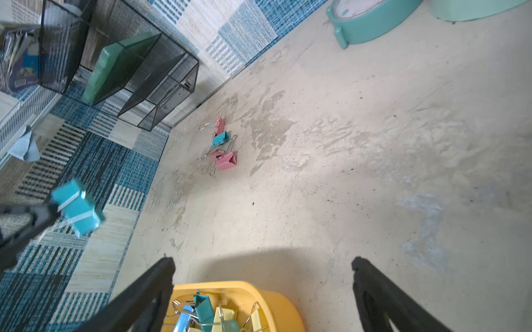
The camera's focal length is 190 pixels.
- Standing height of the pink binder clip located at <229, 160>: 0.6 in.
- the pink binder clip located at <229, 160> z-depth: 15.5 in.
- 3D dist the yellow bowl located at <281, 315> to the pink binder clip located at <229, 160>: 10.9 in.
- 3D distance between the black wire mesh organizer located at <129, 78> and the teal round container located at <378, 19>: 28.8 in.
